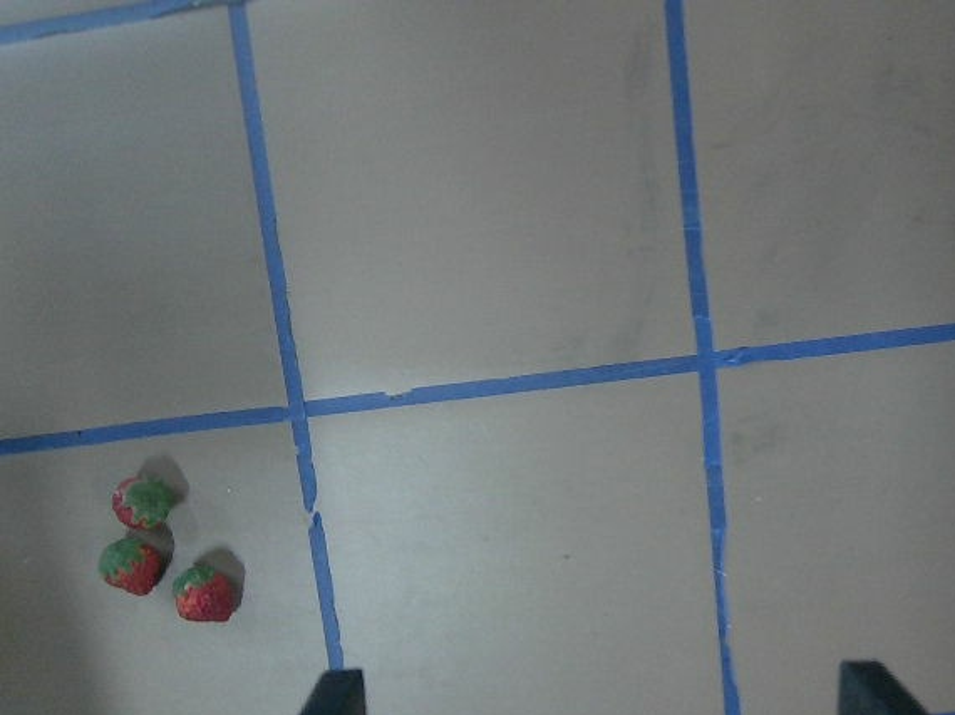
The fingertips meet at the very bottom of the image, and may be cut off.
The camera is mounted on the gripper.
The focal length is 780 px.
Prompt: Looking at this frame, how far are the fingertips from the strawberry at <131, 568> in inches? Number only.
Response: 15.3

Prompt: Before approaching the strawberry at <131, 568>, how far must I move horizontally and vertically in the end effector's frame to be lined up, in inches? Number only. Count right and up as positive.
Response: [-10.0, -2.7]

